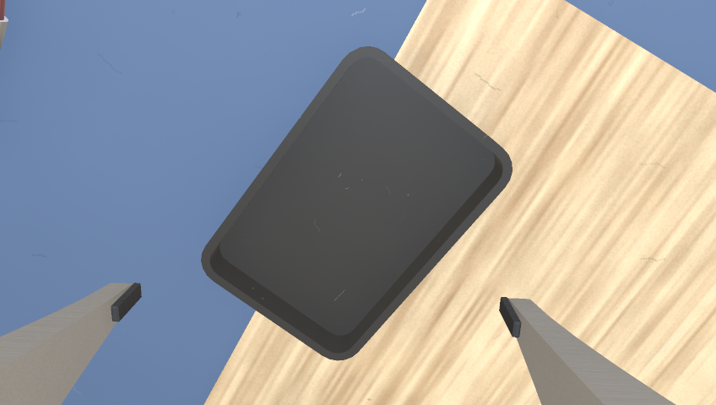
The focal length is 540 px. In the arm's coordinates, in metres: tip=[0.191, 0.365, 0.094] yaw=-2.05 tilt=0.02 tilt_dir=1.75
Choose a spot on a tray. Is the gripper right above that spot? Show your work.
Tray: pixel (355, 206)
Spot straight below the gripper: (338, 213)
Offset right in the image ≈ 0.008 m
Offset up in the image ≈ 0.003 m
Image right, in the arm's axes = (cos(yaw), sin(yaw)) = (cos(-2.05), sin(-2.05)) = (-0.461, -0.887)
Image up, in the arm's axes = (-sin(yaw), cos(yaw)) = (0.887, -0.461)
Move = offset right × image right + offset up × image up = 0.008 × (-0.461, -0.887) + 0.003 × (0.887, -0.461) = (-0.001, -0.008) m
Target = tip + move = (0.191, 0.365) + (-0.001, -0.008) = (0.190, 0.357) m
Distance to move = √((-0.001)² + (-0.008)²) = 0.008 m
Lined up (within 0.02 m)? 0.008 < 0.02, so yes
